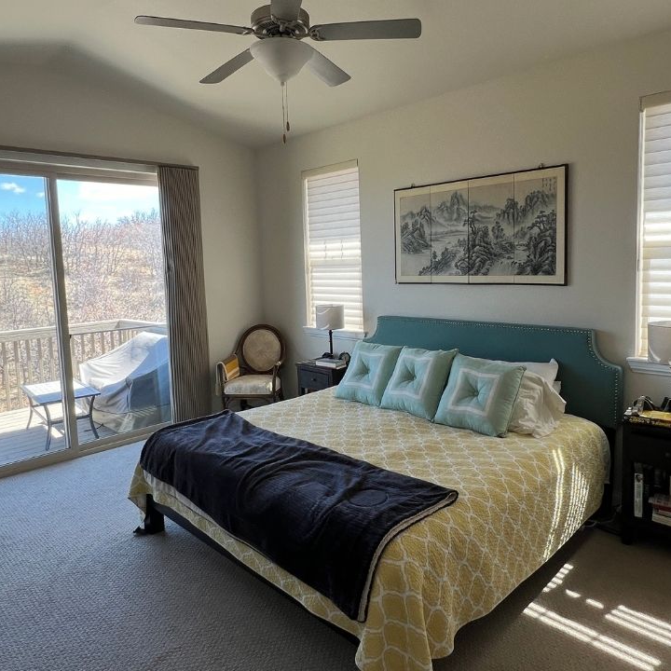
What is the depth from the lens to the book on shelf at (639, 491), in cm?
299.6
